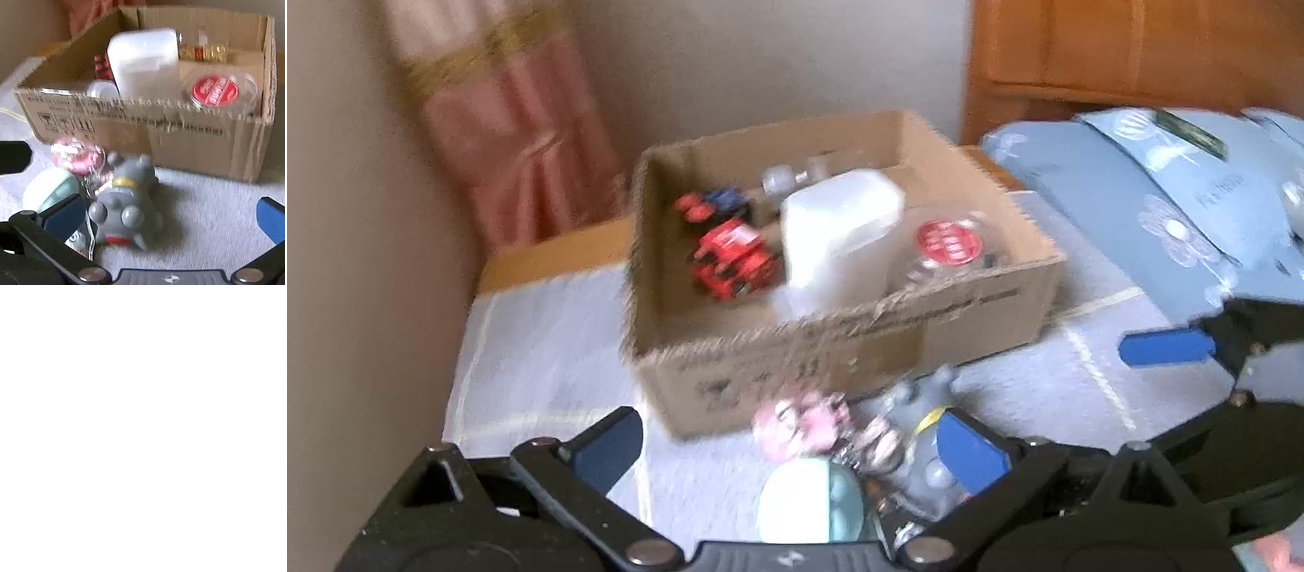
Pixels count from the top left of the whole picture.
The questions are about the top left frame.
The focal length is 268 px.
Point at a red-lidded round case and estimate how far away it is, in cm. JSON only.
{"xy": [215, 91], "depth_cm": 24.8}
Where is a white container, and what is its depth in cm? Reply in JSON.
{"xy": [145, 62], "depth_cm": 23.2}
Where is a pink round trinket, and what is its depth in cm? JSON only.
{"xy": [77, 156], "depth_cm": 25.0}
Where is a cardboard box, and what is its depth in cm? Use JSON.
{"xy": [188, 137], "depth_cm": 21.3}
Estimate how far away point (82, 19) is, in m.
0.693
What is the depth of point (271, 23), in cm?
32.2
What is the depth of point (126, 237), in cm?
18.9
